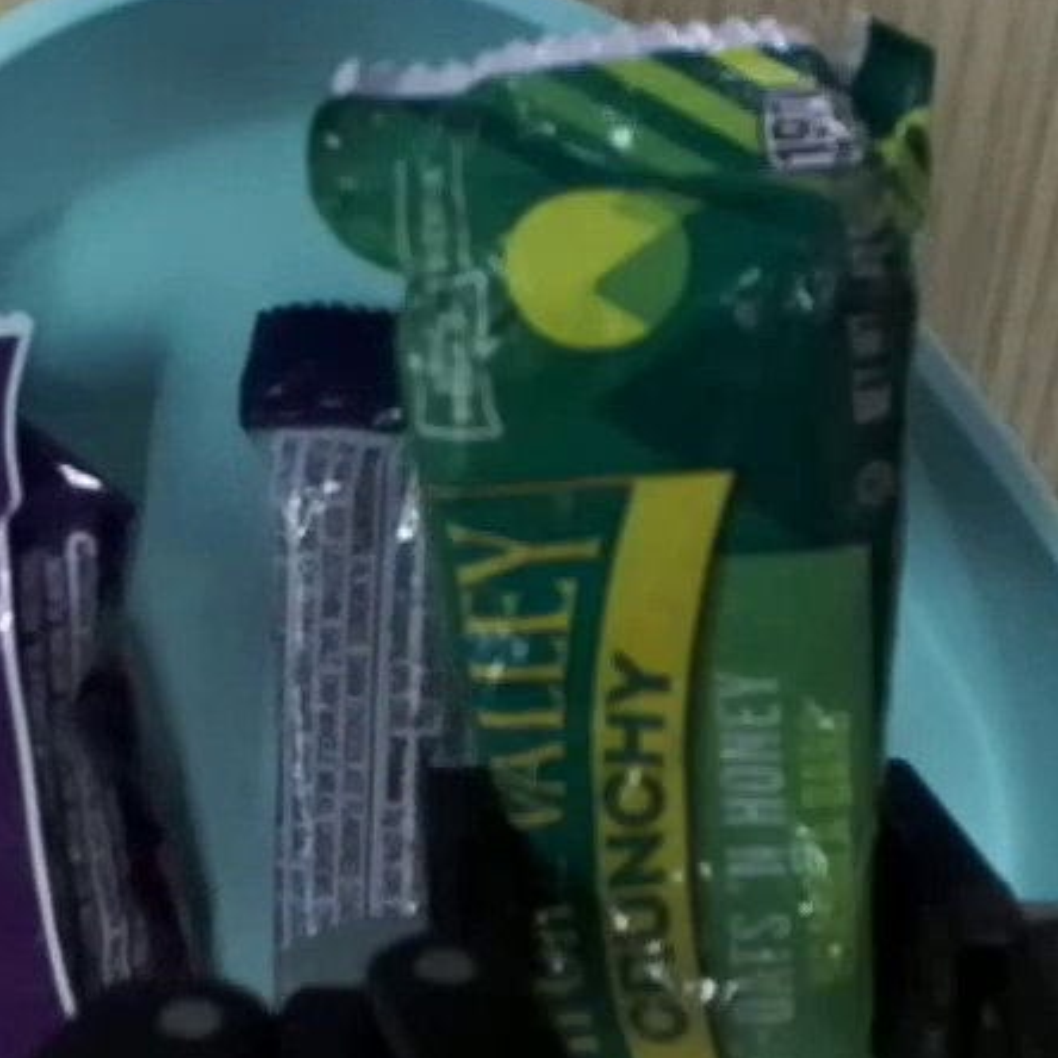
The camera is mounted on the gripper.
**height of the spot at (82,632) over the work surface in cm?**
3.2

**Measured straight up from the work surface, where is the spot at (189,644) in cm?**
0.0

